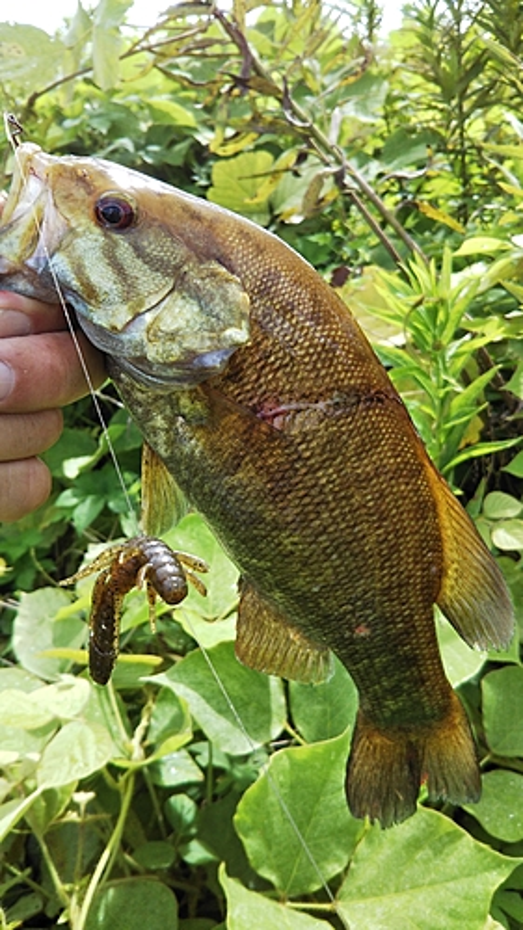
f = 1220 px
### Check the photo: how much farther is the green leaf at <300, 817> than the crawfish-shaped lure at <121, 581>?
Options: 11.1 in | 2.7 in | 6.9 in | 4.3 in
4.3 in

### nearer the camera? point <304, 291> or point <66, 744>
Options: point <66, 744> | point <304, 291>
point <304, 291>

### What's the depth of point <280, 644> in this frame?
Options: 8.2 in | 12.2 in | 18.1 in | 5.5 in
18.1 in

